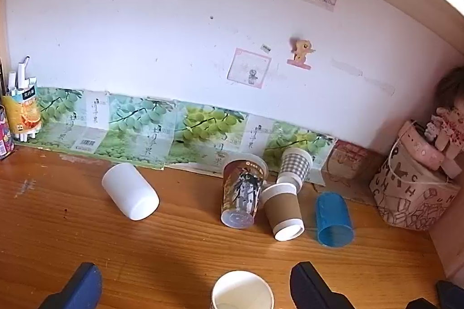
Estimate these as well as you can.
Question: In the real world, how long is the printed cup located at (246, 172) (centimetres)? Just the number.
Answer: 12.8

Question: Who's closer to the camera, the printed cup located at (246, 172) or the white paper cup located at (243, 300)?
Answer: white paper cup

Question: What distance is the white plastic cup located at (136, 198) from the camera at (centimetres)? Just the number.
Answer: 41.6

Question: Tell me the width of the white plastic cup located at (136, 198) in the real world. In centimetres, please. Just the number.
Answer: 6.0

